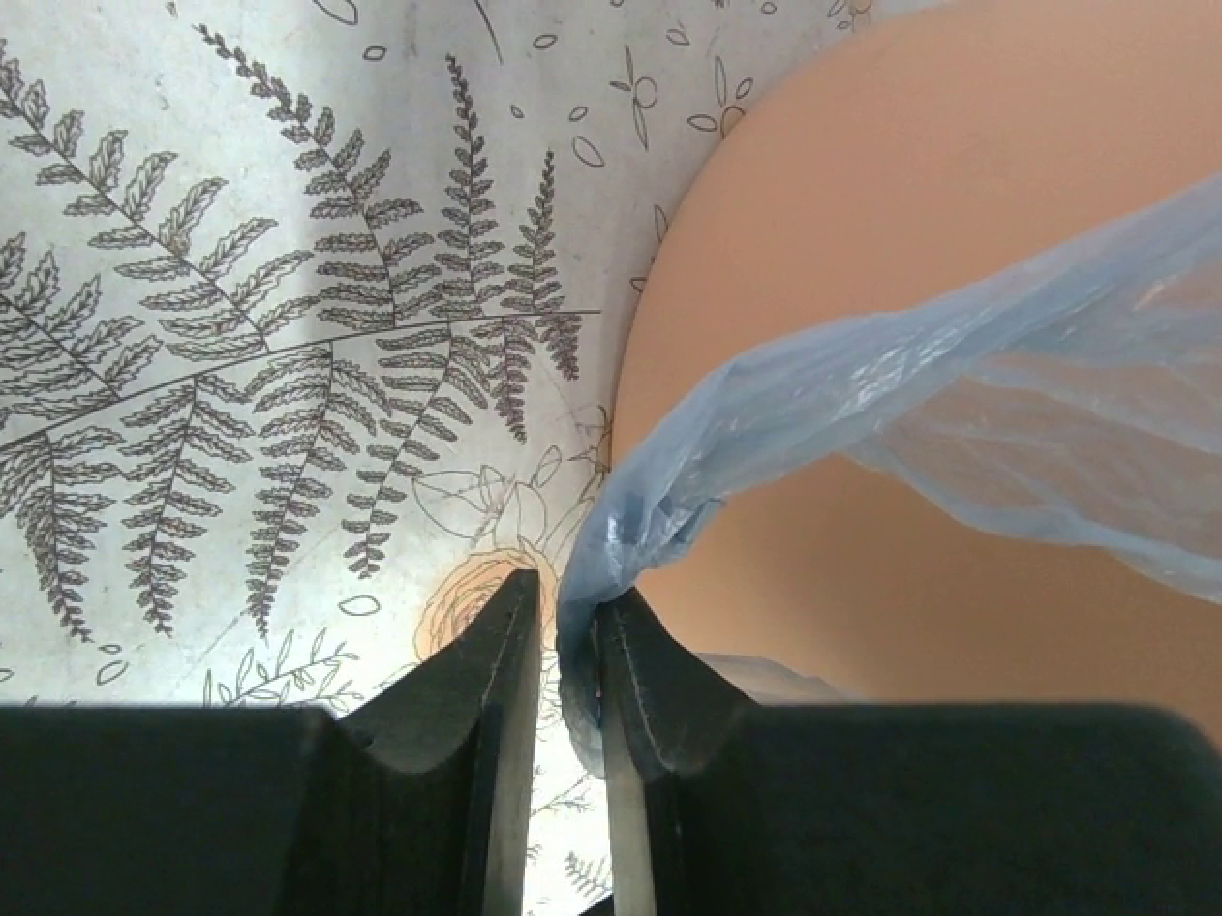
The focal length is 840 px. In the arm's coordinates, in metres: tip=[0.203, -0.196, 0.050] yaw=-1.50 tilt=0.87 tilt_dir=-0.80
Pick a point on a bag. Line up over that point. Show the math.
Bag: at (1130, 401)
Spot straight below the gripper: (444, 512)
Gap right in the picture ~ 0.046 m
Gap up in the picture ~ 0.038 m
Picture right, in the arm's axes = (cos(yaw), sin(yaw)) = (cos(-1.50), sin(-1.50)) = (0.071, -0.997)
Picture up, in the arm's axes = (-sin(yaw), cos(yaw)) = (0.997, 0.071)
Move = gap right * picture right + gap up * picture up = 0.046 * (0.071, -0.997) + 0.038 * (0.997, 0.071) = (0.041, -0.043) m
Target = tip + move = (0.203, -0.196) + (0.041, -0.043) = (0.244, -0.239) m
Length of the move = sqrt(0.041**2 + (-0.043)**2) = 0.059 m
Lined up to begin with (within 0.02 m)? 0.059 >= 0.02, so no
